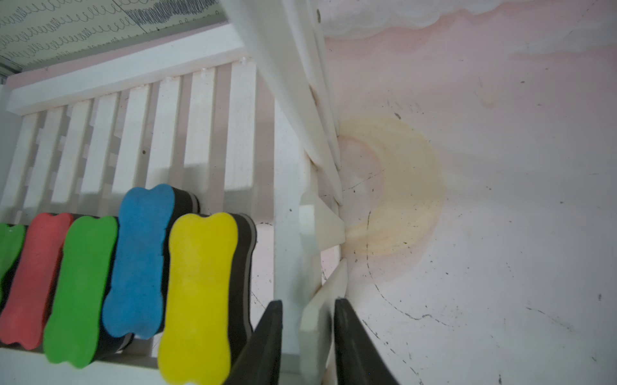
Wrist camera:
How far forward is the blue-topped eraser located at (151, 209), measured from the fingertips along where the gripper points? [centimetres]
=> 3.7
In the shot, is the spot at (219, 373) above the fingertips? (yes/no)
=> no
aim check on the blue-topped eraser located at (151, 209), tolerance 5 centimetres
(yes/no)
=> no
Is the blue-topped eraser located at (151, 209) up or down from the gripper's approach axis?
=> up
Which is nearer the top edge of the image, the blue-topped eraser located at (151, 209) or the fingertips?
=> the blue-topped eraser located at (151, 209)
